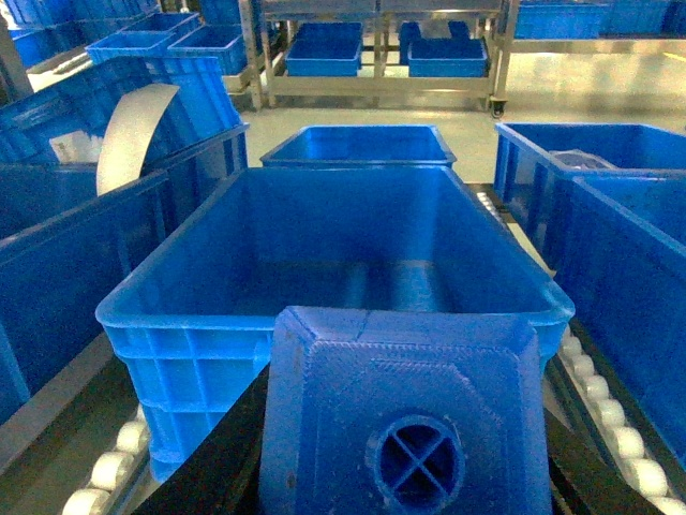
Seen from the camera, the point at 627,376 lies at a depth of 0.45 m.
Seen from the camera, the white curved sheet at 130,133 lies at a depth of 0.62 m.
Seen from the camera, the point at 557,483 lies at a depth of 0.06 m.
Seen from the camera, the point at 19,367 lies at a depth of 0.41 m.
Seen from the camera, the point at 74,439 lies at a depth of 0.41 m.
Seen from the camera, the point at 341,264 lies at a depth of 0.70 m.
